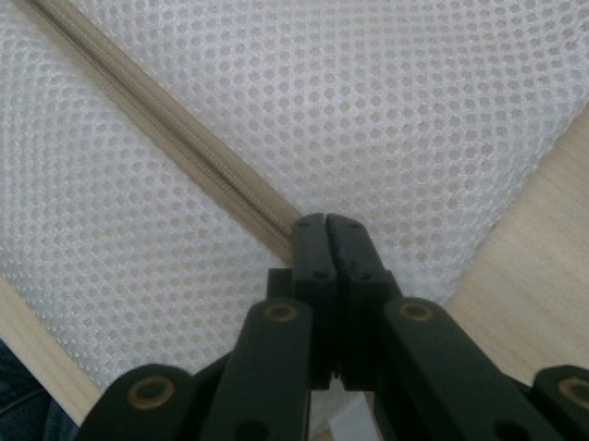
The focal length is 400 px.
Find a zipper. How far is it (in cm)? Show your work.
Position in the image: (203, 157)
Edges: (148, 135), (177, 103)
Span in the image = sqrt((177 - 148)^2 + (135 - 103)^2) = 43 px
Physical span: about 1.1 cm
Depth = focal length * physical span / span in the image = 400 * 1.1 / 43 = 10.2 cm
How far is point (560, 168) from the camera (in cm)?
10.7
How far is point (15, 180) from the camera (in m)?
0.106
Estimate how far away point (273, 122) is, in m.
0.100
